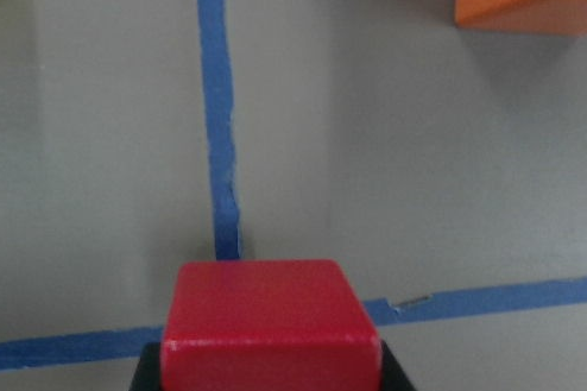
Q1. In this camera frame, is the red block above or below where the gripper is pointing, i.e. should it move up or down?
A1. up

Q2. Estimate the camera's range to the red block. A rough figure will do. Say it as you would aloud.
A2. thirteen centimetres

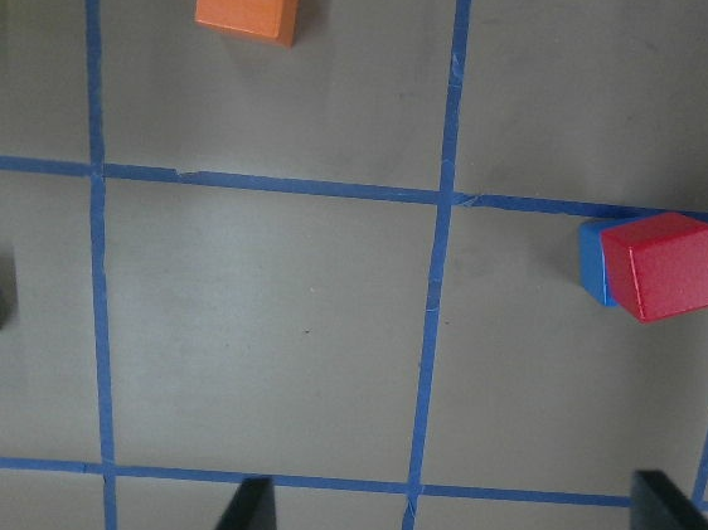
Q3. In this camera frame, is the blue block located at (592, 256) above or below where the gripper is pointing, i.e. should it move up or down?
A3. up

Q4. Estimate the camera's range to the blue block located at (592, 256). A rough figure will do. Say it as you would aloud.
A4. forty centimetres

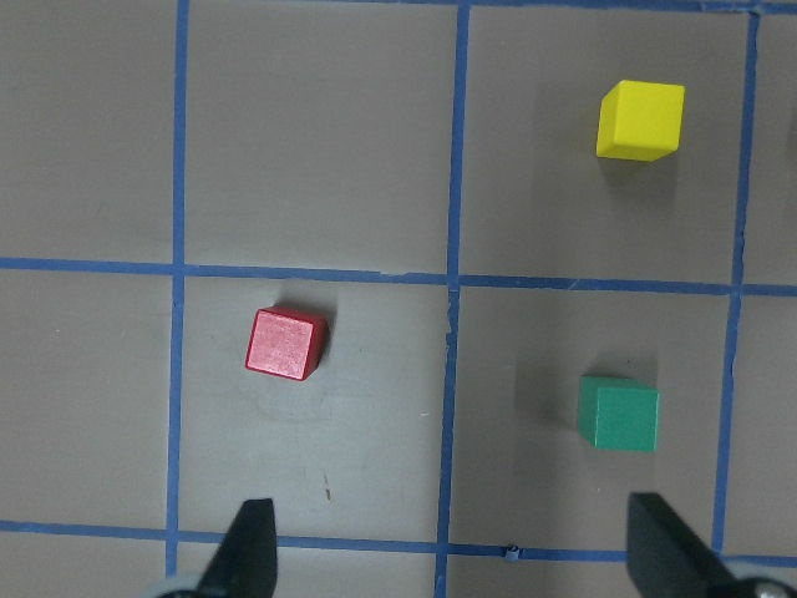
Q5. Estimate the camera's range to the red block. A rough figure will do. Say it as you would aloud.
A5. forty-five centimetres

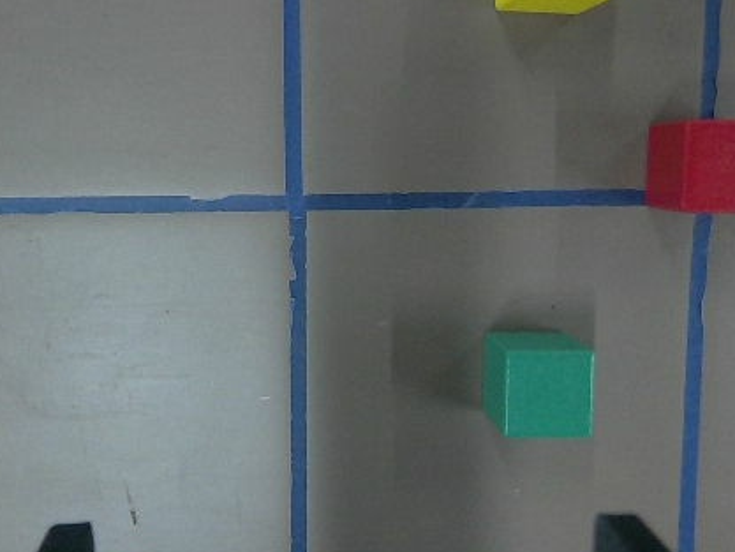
Q6. Estimate the camera's range to the red block. A rough figure will do. Say it as you would aloud.
A6. forty-three centimetres

